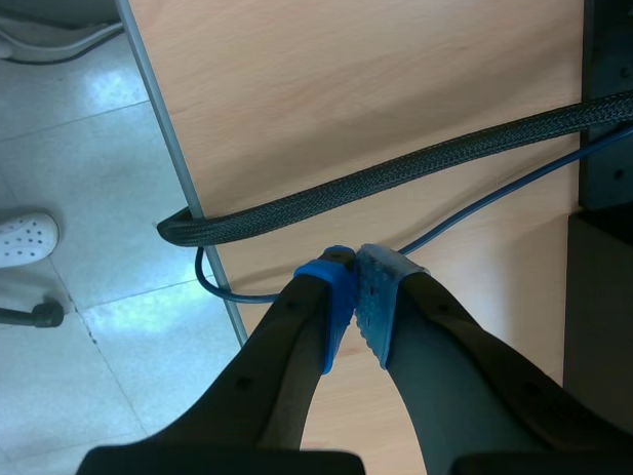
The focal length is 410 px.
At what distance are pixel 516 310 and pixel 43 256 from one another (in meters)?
1.111

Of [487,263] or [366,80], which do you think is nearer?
[366,80]

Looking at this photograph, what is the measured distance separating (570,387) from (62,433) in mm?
1504

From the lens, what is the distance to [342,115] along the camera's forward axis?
233mm

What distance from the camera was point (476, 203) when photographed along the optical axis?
0.254 metres

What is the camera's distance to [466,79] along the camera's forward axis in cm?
23.0

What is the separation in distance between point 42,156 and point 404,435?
1.027 meters

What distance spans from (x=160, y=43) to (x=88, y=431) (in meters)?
1.452

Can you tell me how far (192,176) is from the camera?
240 millimetres

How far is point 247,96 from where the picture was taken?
0.226 metres

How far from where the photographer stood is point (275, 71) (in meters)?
0.222

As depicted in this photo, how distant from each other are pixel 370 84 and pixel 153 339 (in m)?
1.131

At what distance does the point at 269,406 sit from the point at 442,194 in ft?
0.707

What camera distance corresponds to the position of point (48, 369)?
1.186 meters

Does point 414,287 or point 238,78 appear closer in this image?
point 414,287

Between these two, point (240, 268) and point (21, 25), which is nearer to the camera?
point (240, 268)

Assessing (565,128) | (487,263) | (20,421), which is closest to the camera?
(565,128)

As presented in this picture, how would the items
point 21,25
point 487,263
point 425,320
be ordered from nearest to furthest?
point 425,320 → point 487,263 → point 21,25

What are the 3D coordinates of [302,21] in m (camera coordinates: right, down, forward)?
(-0.008, -0.114, 0.214)

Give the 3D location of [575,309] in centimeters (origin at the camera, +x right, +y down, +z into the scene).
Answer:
(18.0, 5.0, 27.6)

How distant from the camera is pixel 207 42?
0.215m

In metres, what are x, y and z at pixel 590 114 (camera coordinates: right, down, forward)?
(0.138, -0.062, 0.201)

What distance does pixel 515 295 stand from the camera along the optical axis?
11.15 inches
